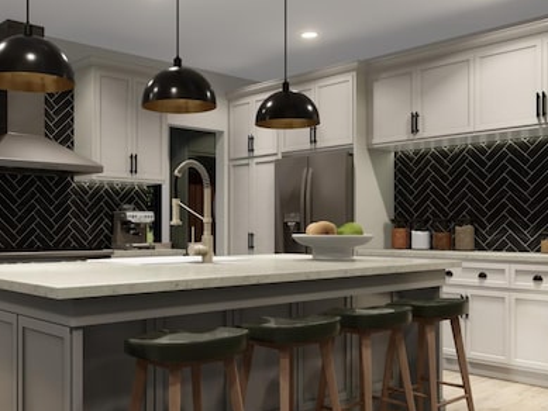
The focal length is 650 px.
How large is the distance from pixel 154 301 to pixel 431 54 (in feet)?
12.6

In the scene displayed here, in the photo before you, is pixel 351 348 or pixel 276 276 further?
pixel 351 348

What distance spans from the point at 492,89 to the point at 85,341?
3.82 meters

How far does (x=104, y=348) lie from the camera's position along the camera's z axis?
2.60 metres

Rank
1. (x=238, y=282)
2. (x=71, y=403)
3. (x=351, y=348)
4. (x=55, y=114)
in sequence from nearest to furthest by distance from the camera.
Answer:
(x=71, y=403)
(x=238, y=282)
(x=351, y=348)
(x=55, y=114)

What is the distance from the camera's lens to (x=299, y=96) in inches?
167

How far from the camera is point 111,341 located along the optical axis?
8.61 ft

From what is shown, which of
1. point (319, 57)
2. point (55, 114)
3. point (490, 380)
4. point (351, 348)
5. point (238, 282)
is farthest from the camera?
point (319, 57)

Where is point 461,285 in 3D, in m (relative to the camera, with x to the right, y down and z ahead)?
(1.41, 0.61, 5.14)

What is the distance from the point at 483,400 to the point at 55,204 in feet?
12.5

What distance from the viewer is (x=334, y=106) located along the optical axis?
6.09m

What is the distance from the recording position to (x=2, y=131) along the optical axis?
5133 millimetres

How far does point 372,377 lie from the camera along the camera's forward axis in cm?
393

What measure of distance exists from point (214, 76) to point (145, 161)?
5.43 feet

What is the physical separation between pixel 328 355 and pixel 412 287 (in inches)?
37.6

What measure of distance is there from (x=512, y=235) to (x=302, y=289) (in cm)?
296

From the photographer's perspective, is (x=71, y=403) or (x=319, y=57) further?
(x=319, y=57)

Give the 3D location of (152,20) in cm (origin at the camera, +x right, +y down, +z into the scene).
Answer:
(-103, -158, 549)

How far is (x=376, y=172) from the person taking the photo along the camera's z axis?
610 centimetres

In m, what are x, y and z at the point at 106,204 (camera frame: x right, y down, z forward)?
(-1.60, -0.01, 6.13)

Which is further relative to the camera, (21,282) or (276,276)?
(276,276)

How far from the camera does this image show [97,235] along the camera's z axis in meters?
6.06

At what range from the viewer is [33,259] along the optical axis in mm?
4965
